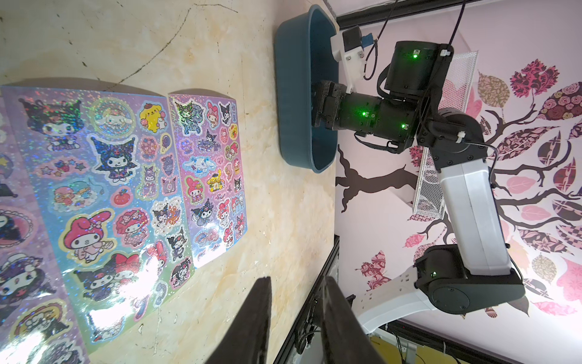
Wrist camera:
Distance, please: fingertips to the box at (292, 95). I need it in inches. 10.4in.
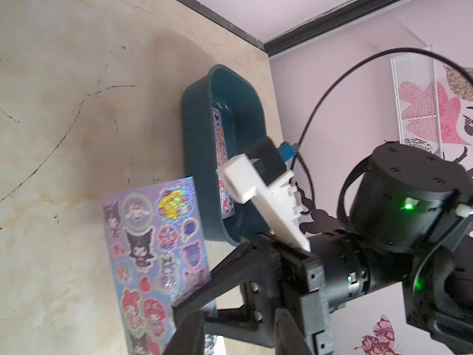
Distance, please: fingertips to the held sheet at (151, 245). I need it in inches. 4.3in.
